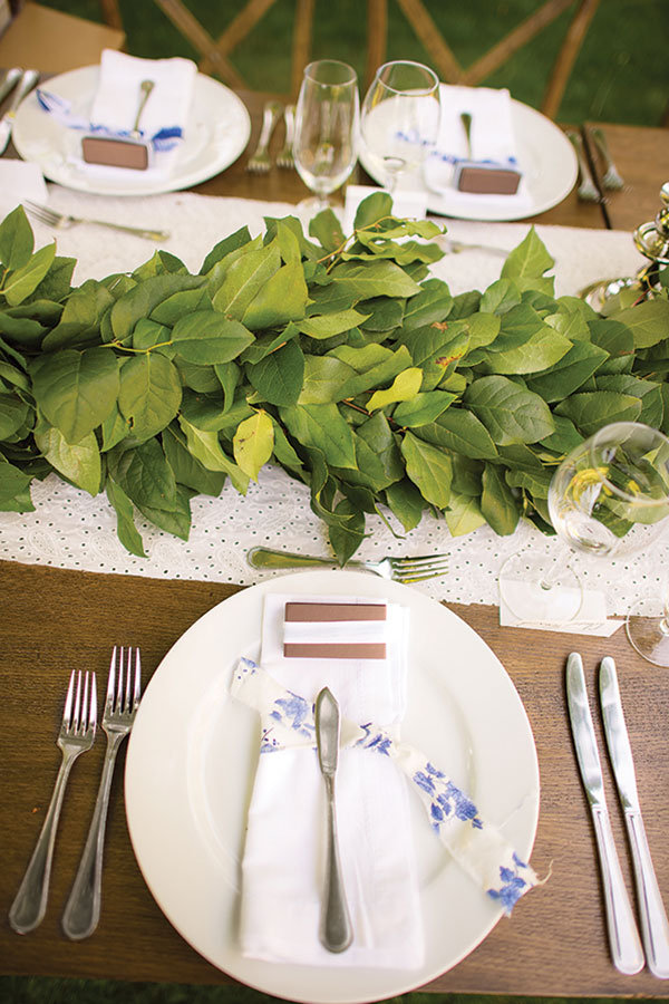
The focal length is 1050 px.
In camera coordinates, the silver knife at pixel (602, 826) has a depth of 74 centimetres.
In camera coordinates, the white dinner plate at pixel (191, 160) has a depth of 119 centimetres.
In camera coordinates, the folded white cloth at pixel (303, 812) has a depth of 71 centimetres.
